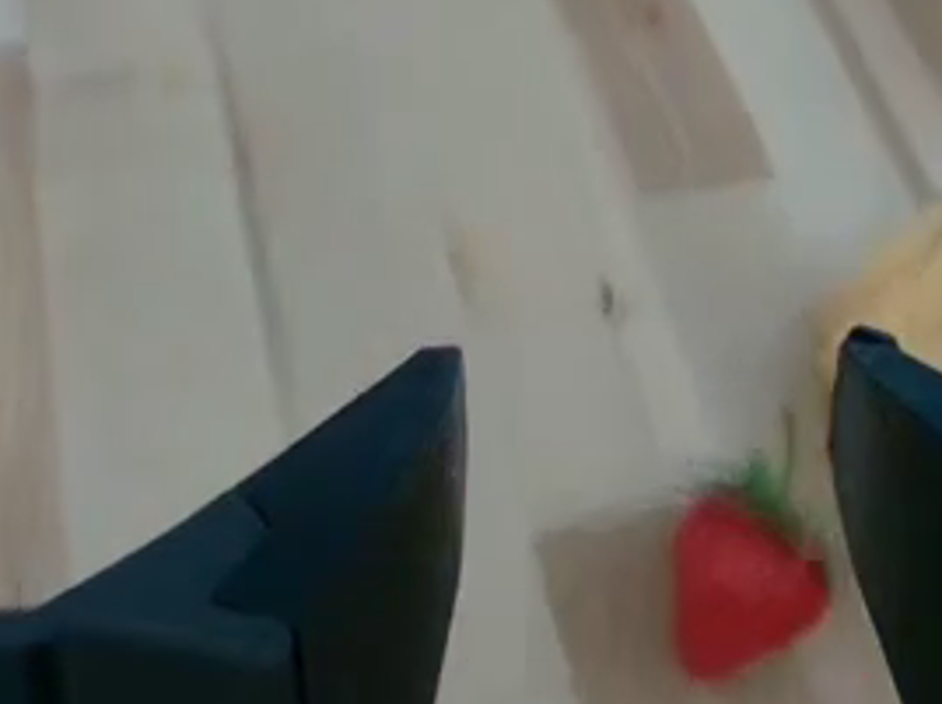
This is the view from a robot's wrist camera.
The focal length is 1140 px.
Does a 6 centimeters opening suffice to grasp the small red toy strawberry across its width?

yep

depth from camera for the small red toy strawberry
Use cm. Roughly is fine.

21

